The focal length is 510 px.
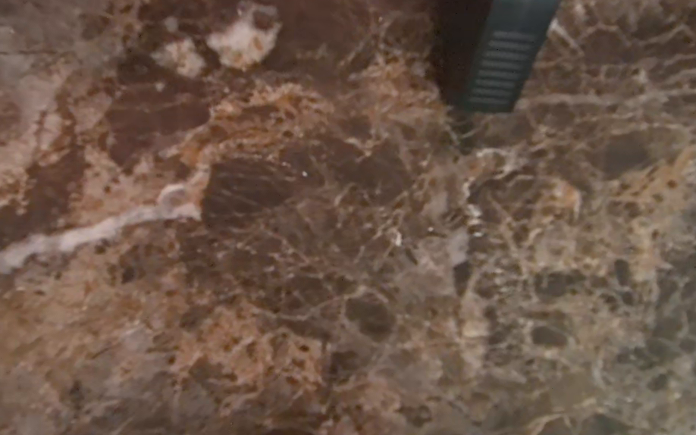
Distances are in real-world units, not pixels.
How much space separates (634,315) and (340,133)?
77 millimetres

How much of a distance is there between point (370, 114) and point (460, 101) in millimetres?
21

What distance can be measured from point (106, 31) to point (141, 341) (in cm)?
6.5

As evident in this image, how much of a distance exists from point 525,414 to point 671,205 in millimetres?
59

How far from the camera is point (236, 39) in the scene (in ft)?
0.383

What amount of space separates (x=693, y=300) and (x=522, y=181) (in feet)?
0.154

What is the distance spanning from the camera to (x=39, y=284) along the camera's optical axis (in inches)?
3.97

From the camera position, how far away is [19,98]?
0.107 metres

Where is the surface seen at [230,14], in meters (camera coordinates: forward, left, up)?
(0.118, 0.027, 0.043)

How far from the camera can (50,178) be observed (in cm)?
10.5

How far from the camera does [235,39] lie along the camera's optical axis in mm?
117

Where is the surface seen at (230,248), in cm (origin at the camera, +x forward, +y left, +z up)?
(10.8, 2.6, -0.6)

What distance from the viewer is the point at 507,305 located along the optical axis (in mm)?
115

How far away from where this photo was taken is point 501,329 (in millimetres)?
114

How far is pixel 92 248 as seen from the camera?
0.340ft

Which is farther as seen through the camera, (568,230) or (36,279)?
(568,230)

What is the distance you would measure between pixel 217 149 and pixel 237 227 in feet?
0.055

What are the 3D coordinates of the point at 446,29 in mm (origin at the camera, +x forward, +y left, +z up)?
(125, -23, 42)

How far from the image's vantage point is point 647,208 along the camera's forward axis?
0.125m
